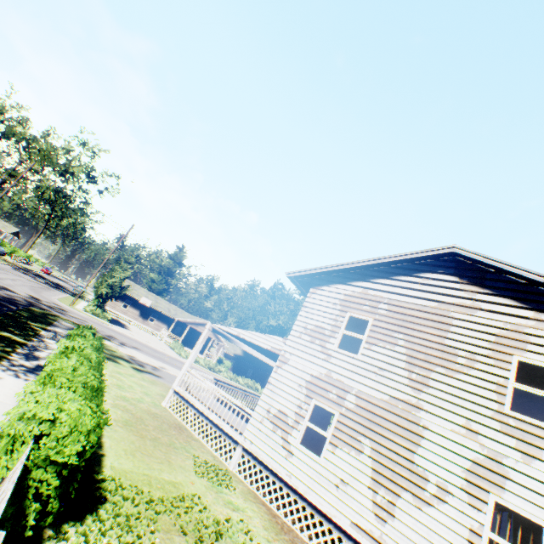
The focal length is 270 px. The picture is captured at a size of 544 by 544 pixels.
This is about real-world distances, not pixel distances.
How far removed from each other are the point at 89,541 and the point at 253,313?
143 ft

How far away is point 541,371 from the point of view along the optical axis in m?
9.79

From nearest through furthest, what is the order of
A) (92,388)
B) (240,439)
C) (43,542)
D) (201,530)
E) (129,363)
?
1. (43,542)
2. (92,388)
3. (201,530)
4. (240,439)
5. (129,363)

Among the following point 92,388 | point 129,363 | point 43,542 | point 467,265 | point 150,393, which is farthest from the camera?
point 129,363

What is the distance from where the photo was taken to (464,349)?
27.1 feet

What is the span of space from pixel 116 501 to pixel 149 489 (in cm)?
107

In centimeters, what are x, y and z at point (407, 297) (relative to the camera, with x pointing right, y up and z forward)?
(496, -95, 996)

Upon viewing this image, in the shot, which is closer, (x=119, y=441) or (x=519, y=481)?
(x=519, y=481)

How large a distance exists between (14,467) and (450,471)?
908 centimetres

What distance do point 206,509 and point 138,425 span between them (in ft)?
13.9

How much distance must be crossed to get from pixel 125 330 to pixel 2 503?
37682 millimetres

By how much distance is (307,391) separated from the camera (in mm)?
10008

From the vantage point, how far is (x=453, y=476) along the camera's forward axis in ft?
22.8

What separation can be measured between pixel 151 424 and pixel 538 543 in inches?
440

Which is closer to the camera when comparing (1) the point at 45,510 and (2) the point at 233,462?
(1) the point at 45,510

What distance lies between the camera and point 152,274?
6153 cm

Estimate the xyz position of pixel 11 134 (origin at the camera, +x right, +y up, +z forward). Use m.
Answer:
(-34.39, 18.12, 35.91)

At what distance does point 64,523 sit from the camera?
4.48m

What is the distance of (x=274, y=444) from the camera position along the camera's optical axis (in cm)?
959

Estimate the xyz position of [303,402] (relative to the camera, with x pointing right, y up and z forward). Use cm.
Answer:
(113, -474, 988)

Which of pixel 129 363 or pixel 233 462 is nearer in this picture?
pixel 233 462

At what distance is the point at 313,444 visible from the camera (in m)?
14.5

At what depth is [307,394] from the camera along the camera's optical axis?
32.6 ft
